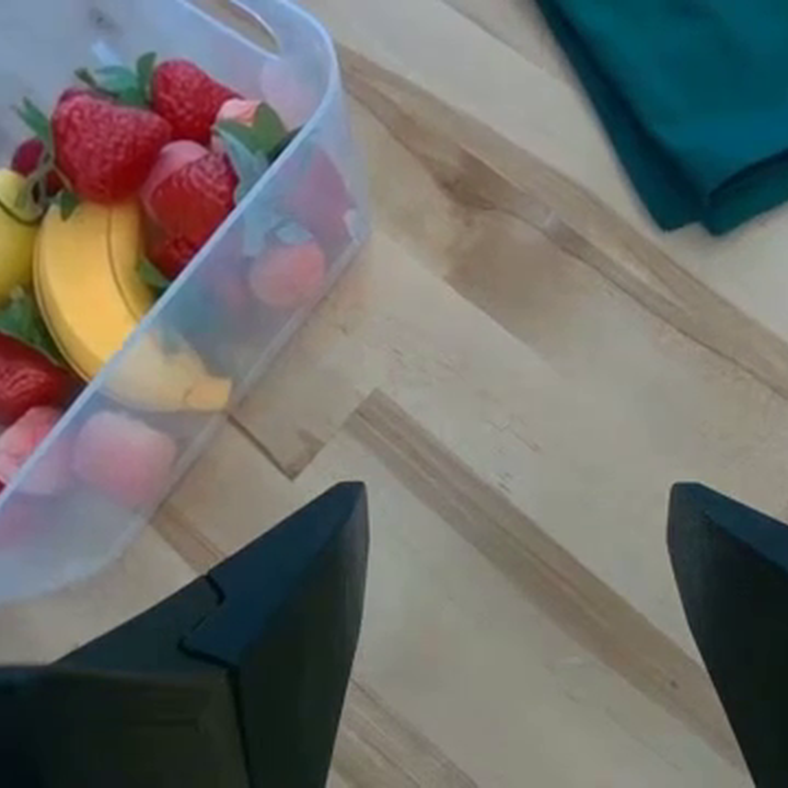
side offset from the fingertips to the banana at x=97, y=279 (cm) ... 13.3 to the left
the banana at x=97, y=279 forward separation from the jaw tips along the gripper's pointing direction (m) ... 0.134
